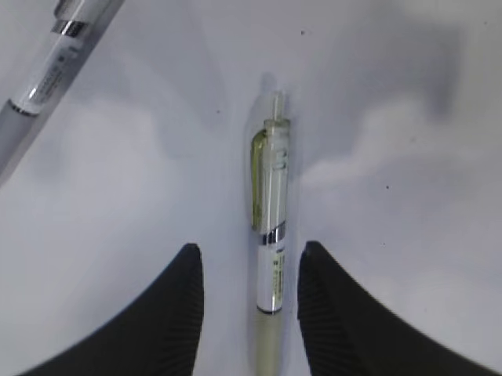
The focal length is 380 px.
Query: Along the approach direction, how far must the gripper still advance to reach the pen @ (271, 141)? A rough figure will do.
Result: About 4 cm
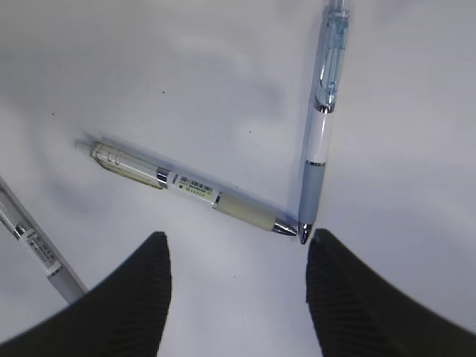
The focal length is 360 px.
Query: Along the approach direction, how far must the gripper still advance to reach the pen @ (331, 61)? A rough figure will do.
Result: About 10 cm
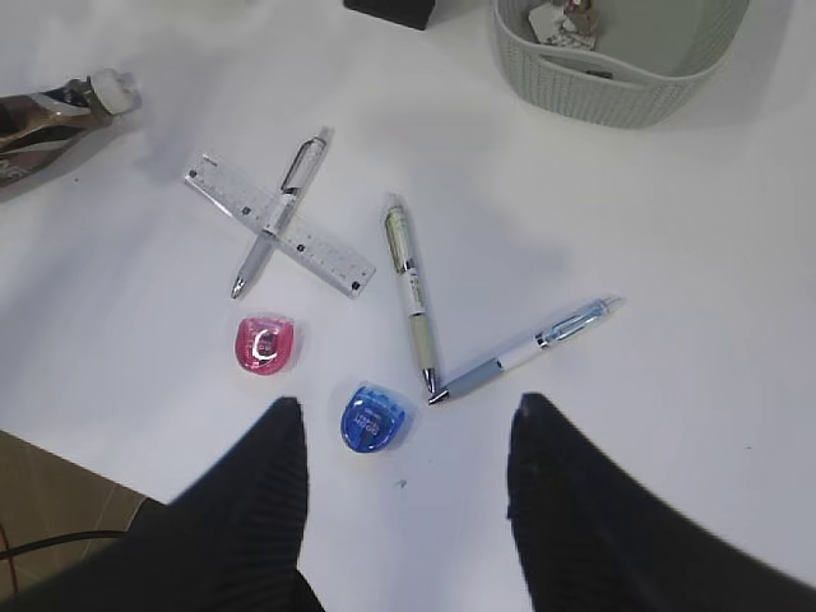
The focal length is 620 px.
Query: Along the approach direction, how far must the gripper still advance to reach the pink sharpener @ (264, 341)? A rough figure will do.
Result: About 28 cm
